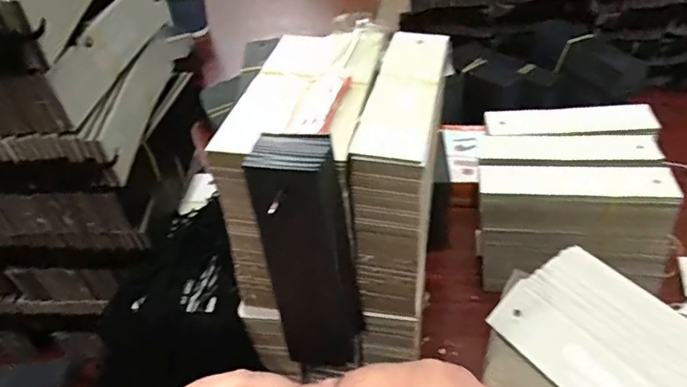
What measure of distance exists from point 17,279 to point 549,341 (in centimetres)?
34.6

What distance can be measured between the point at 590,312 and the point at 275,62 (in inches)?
9.16

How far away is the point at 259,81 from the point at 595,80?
0.371 meters

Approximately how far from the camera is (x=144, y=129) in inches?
12.74

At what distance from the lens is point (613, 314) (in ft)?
0.966

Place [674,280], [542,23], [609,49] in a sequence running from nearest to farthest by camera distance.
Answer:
[674,280] → [609,49] → [542,23]

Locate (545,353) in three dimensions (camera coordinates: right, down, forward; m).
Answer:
(0.114, 0.090, 0.296)

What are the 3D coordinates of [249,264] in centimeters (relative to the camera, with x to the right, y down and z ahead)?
(-5.1, 3.9, 28.7)

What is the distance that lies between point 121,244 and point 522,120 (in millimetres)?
317

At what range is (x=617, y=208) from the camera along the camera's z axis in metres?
0.353

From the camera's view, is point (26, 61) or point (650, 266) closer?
point (26, 61)

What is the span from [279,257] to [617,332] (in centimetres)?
19.2

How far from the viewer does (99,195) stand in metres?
0.290

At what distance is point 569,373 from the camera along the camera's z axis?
0.287m

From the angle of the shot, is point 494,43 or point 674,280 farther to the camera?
point 494,43

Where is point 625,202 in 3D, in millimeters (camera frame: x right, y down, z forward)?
(188, 6, 349)

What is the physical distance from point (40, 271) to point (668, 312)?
388 millimetres

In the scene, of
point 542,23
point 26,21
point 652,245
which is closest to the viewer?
point 26,21

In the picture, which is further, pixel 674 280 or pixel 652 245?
pixel 674 280

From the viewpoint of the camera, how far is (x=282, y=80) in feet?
0.998

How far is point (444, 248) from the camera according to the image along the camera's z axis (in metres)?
0.480

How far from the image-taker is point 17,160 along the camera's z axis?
274 mm

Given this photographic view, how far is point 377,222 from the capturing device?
0.253 m
